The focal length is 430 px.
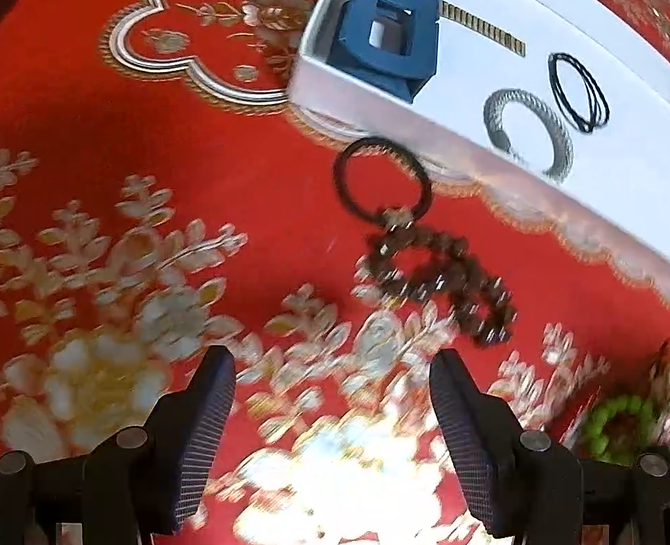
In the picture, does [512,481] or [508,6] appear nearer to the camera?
[512,481]

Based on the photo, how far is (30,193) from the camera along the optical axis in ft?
0.485

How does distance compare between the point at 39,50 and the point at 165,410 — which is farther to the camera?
the point at 39,50

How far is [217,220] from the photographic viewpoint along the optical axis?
167 millimetres

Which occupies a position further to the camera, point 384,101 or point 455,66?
point 455,66

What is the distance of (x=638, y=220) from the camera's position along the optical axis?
0.235 metres

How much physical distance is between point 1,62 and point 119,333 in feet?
0.535

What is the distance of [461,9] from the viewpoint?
23.0 cm

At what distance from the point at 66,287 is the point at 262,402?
0.090 meters

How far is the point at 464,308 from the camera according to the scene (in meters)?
0.183

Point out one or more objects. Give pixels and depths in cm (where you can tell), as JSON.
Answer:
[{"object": "white tray", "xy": [406, 130], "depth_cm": 18.0}, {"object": "green bracelet", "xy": [621, 421]}, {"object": "blue clip", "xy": [382, 32]}, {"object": "silver bracelet", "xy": [531, 136]}, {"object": "black hair tie", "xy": [382, 178]}, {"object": "brown bead bracelet", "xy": [441, 282]}]

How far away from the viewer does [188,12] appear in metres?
0.185

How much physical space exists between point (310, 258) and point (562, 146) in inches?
6.71

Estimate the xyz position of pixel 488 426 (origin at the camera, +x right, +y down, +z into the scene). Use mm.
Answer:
(33, 34, 84)

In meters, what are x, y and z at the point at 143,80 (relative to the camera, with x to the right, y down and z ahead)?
(-0.090, -0.090, 0.171)

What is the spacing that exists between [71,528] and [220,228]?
0.142 meters

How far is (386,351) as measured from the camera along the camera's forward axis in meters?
0.174

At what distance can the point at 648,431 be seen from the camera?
19.1 cm
